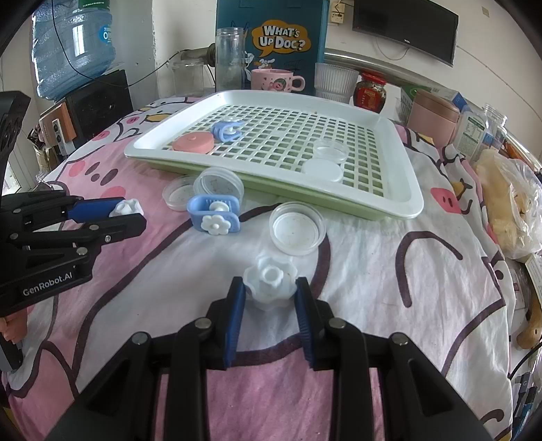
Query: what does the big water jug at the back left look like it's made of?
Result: It looks like clear blue plastic.
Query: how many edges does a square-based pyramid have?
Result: It has eight edges, four around the base and four rising to the apex.
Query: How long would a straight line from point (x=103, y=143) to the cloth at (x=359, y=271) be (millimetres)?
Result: 425 millimetres.
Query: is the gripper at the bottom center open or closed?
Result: Its two black fingers are spread apart with a small white piece between their tips, so it's at least partly open.
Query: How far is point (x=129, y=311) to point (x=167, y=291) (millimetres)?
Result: 30 millimetres.
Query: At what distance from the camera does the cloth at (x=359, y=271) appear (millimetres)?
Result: 137 millimetres.
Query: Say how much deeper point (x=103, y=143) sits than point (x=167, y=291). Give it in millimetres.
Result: 159 millimetres.
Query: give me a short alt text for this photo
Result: Black robot grippers work over a cloth-covered table with a white and green tray and small plastic parts.
